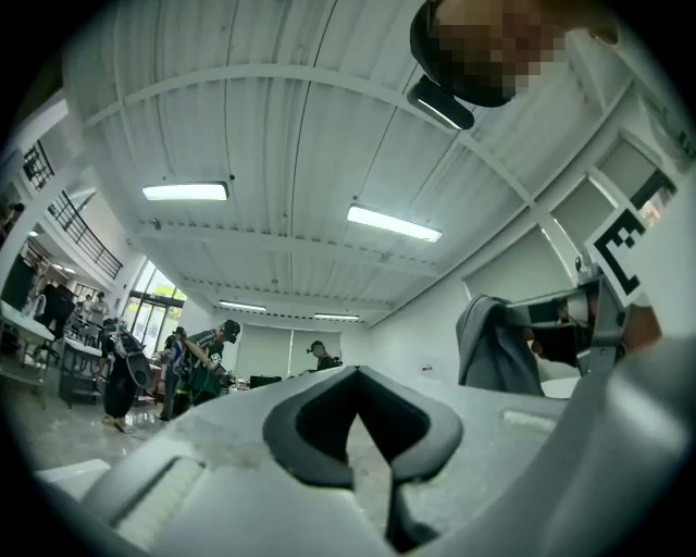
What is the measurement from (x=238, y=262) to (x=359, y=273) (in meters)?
2.225

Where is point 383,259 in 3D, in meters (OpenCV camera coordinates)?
(0.420, -0.312, 2.215)

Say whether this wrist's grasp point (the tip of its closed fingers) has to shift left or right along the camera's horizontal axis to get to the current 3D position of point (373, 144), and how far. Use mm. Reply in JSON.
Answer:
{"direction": "right", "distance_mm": 178}

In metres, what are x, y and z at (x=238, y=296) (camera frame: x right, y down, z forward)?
(-2.650, 0.332, 3.362)

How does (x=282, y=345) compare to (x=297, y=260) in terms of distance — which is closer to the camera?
(x=297, y=260)

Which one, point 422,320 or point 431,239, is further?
point 422,320

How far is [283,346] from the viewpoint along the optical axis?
4.612 metres

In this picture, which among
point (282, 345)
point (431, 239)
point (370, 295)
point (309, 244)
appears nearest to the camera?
point (431, 239)

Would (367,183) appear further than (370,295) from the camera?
No

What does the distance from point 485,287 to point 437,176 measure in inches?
77.34

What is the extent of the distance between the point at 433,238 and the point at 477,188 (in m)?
0.840

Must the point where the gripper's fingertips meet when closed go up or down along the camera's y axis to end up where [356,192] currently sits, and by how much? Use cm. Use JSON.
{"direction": "up", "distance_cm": 103.5}

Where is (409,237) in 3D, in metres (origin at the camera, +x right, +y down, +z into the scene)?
(0.825, -0.649, 2.275)

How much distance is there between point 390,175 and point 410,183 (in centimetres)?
24.0

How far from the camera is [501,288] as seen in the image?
6.641 feet

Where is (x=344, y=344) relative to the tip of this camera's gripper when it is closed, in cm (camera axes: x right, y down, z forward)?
(-26.3, 180.5, 460.5)

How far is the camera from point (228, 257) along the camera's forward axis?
8.015ft

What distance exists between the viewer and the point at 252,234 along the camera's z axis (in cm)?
202.9

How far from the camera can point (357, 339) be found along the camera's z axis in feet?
15.969

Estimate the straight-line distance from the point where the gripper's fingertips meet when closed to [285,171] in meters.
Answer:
1.847

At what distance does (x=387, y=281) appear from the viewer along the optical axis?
10.920ft

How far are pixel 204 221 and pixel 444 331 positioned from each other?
4.377m

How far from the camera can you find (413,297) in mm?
3551

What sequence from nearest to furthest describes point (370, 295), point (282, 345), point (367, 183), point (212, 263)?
1. point (367, 183)
2. point (212, 263)
3. point (370, 295)
4. point (282, 345)

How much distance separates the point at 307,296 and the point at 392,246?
2.336 meters

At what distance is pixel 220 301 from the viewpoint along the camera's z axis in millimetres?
3278

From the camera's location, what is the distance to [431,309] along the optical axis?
10.751ft
